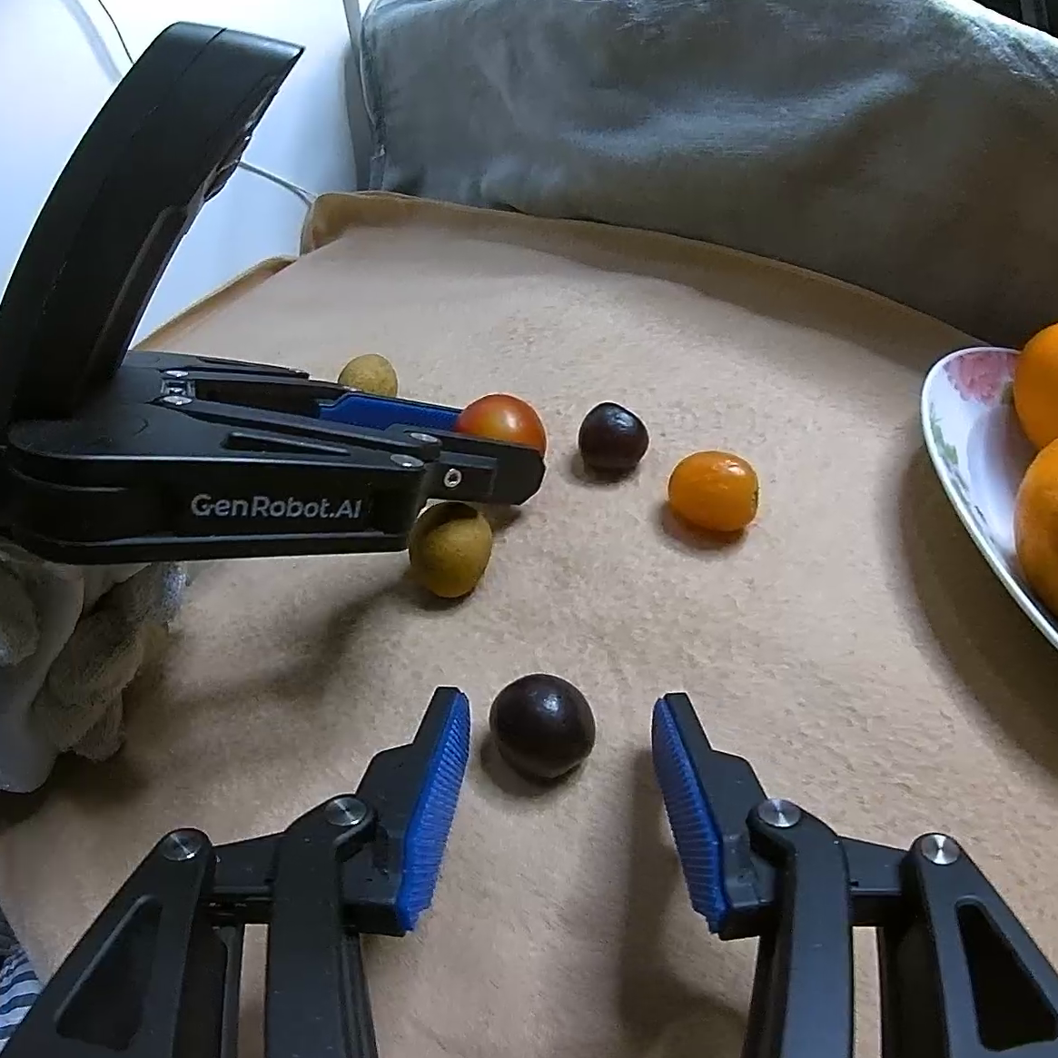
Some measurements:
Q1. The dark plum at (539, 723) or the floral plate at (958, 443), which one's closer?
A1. dark plum

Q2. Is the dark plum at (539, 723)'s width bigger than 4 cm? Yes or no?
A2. no

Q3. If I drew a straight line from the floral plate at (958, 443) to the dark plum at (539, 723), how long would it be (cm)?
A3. 17.1

